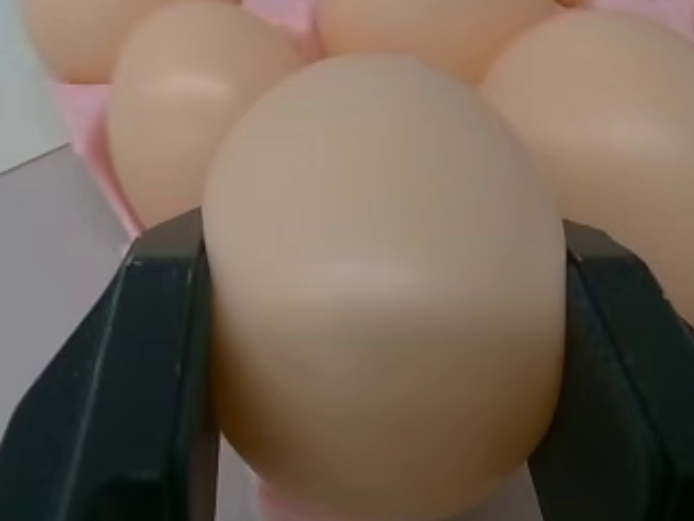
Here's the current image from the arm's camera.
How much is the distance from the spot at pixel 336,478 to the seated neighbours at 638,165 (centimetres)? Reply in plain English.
That's roughly 5.6 cm.

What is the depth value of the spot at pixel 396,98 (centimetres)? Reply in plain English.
8.5 cm from the camera.

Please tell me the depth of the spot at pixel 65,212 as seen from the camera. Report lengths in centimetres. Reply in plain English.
The spot at pixel 65,212 sits about 17.5 cm away.

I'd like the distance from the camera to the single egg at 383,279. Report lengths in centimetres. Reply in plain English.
Maybe 7.4 cm.

